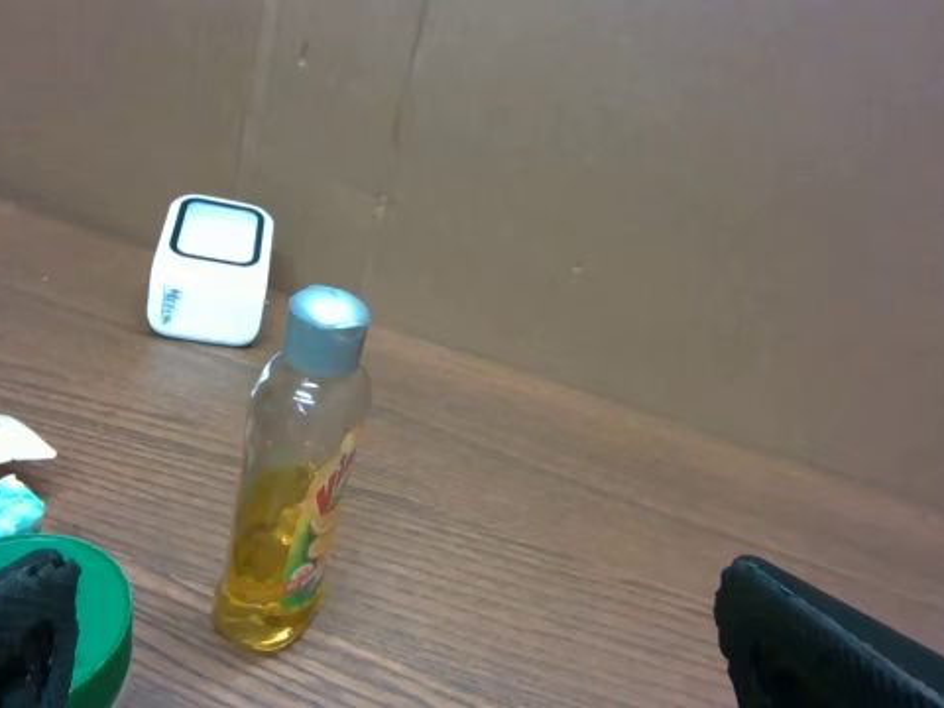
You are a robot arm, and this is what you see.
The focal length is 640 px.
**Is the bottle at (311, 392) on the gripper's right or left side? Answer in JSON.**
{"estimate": "left"}

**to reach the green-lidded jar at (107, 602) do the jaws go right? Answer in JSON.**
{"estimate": false}

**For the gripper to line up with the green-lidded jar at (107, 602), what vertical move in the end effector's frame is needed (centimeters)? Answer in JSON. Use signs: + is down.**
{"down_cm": 7.9}

